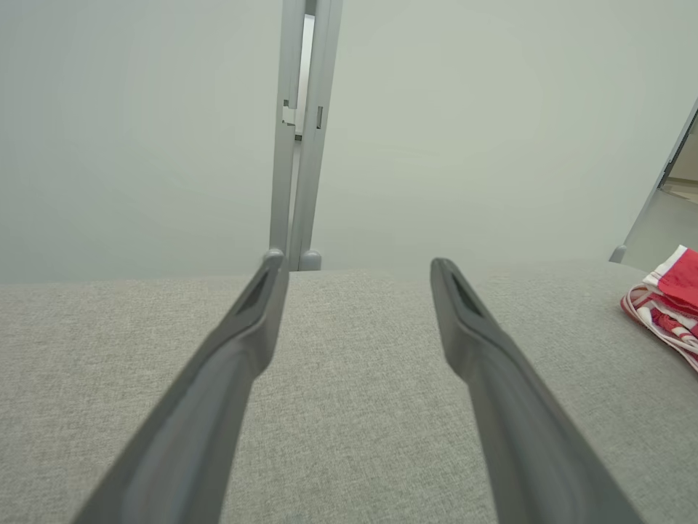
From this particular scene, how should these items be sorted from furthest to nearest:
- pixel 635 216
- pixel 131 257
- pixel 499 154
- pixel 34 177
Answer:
pixel 635 216
pixel 499 154
pixel 131 257
pixel 34 177

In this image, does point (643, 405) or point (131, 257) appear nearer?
point (643, 405)

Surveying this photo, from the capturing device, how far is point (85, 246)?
0.561 metres

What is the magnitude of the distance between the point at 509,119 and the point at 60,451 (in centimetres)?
79.0

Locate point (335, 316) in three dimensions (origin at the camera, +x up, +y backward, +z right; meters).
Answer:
(-0.046, -0.308, -0.011)

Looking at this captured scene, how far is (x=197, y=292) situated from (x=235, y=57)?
375 millimetres

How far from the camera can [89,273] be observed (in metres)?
0.585

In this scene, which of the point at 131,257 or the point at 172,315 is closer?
the point at 172,315

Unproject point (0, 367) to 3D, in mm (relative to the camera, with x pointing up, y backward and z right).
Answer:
(-65, -210, -214)

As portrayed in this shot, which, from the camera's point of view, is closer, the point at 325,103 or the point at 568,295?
the point at 568,295

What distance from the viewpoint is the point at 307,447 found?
0.644ft

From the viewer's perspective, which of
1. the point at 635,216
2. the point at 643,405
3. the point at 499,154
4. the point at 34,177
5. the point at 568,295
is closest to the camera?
the point at 643,405

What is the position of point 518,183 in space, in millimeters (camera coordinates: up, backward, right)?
(174, -779, 376)

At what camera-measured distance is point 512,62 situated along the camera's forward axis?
633mm

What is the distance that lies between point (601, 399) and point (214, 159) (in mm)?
569

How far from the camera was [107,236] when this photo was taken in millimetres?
567

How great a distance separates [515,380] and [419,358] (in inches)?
8.34

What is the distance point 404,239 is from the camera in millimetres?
756

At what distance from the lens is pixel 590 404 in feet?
0.843

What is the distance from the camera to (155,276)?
625 mm

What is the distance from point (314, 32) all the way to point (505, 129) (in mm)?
416

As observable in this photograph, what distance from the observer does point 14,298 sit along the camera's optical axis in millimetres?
272

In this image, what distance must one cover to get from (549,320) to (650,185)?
34.63 inches
